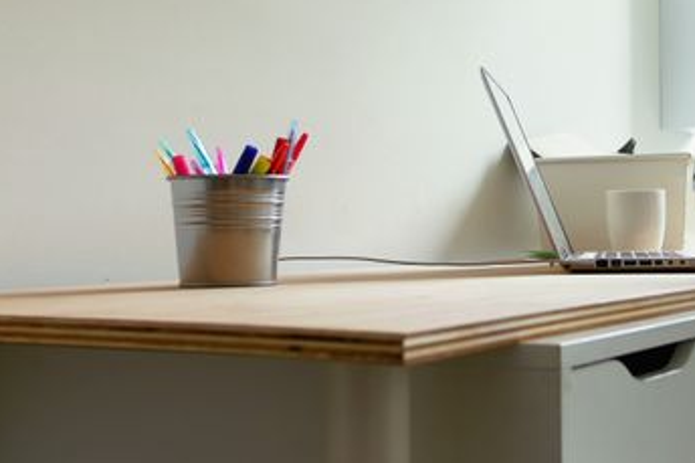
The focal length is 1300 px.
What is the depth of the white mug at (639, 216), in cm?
184.6
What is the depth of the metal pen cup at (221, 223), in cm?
122.6
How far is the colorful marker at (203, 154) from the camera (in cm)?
127.4
